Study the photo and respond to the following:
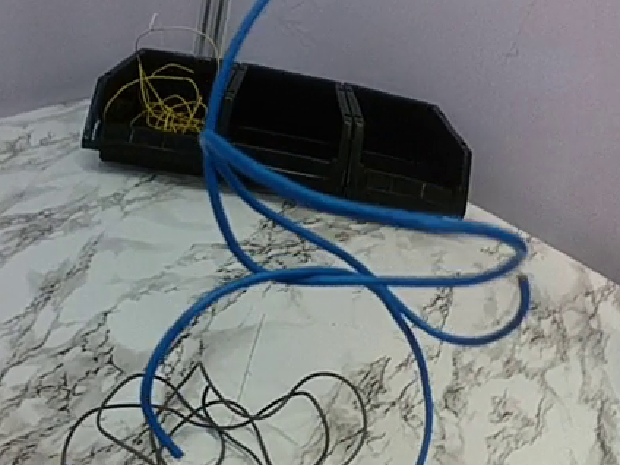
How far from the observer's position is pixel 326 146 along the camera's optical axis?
578 millimetres

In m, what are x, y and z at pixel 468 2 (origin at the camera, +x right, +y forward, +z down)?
(0.193, 0.529, -0.274)

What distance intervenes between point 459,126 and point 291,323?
384 millimetres

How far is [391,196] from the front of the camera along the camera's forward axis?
1.471 feet

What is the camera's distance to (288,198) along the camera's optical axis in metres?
0.460

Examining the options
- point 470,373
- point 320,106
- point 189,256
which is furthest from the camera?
point 320,106

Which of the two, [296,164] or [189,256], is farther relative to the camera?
[296,164]

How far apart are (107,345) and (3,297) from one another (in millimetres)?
82

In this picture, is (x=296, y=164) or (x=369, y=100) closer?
(x=296, y=164)

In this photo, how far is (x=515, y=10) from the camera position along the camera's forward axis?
1.645ft

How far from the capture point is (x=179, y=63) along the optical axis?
20.89 inches

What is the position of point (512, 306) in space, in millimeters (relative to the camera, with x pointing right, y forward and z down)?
(174, 397, 62)

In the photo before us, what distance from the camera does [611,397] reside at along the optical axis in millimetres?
326

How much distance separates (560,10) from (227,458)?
0.545 meters

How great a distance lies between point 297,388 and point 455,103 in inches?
17.14

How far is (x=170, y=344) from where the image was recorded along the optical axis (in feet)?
0.924

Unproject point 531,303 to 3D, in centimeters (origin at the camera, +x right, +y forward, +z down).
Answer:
(19.8, 40.7, 6.2)

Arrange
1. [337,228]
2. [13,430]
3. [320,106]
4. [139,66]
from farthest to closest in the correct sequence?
[320,106] > [139,66] > [337,228] > [13,430]

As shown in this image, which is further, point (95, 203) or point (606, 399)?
point (95, 203)

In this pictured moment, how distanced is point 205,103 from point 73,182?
20.1cm

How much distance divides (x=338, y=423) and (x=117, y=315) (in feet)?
0.490

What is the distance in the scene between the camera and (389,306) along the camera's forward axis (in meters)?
0.358

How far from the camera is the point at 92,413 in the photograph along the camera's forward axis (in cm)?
22.7
